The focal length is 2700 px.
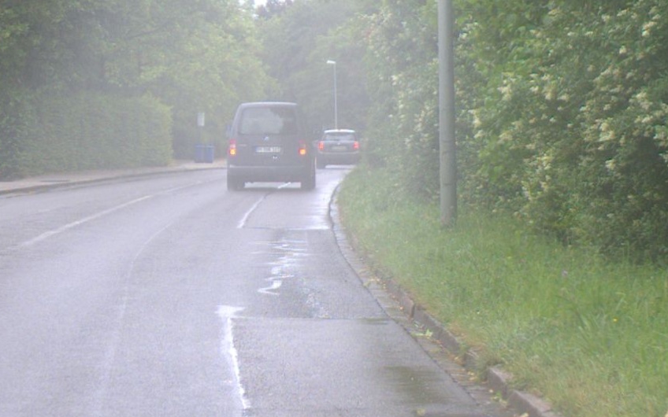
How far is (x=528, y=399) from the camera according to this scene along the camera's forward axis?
1421cm

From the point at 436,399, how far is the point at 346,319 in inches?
223

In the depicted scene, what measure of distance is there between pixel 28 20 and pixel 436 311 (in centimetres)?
5321

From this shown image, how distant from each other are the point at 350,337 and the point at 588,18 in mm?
5179

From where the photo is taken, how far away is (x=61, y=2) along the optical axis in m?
72.5

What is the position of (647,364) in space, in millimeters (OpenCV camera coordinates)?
(1497, 742, 13030)

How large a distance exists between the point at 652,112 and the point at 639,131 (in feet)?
0.61

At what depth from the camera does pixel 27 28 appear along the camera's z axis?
236 ft

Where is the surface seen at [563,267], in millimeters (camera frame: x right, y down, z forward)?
(1615, 414, 19141)

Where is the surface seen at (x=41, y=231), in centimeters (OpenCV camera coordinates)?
(-359, 28, 3295)

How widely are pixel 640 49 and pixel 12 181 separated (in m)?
46.0

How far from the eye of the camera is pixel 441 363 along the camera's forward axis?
1608 cm

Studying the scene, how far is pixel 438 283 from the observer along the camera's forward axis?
21.1 m

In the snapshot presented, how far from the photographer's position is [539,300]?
686 inches

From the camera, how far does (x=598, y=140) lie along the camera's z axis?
19.2 metres

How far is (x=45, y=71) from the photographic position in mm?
75471

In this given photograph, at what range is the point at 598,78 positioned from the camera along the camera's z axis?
19172mm

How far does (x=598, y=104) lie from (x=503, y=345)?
3.83 meters
